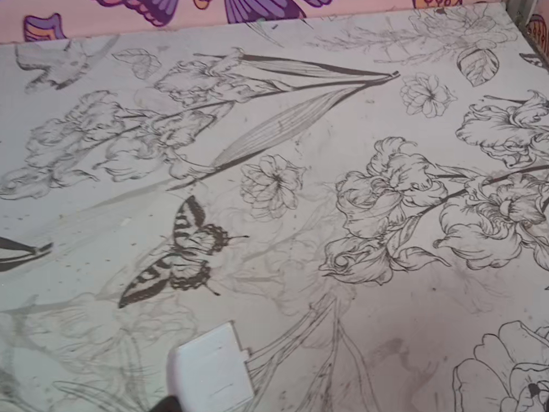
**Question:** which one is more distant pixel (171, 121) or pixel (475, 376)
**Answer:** pixel (171, 121)

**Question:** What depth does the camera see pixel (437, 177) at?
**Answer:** 29.3 cm

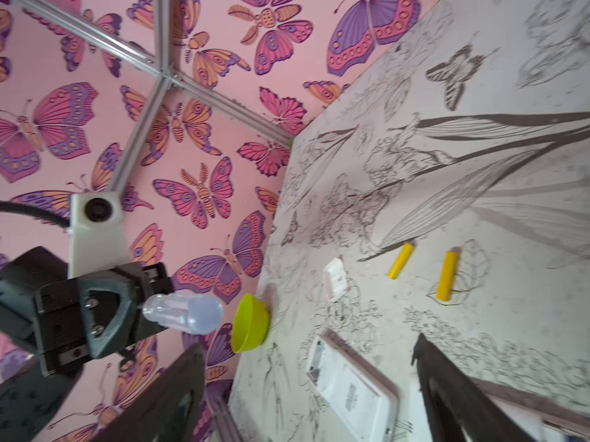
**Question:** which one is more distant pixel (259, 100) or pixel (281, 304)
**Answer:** pixel (259, 100)

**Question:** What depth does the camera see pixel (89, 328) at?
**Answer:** 21.6 cm

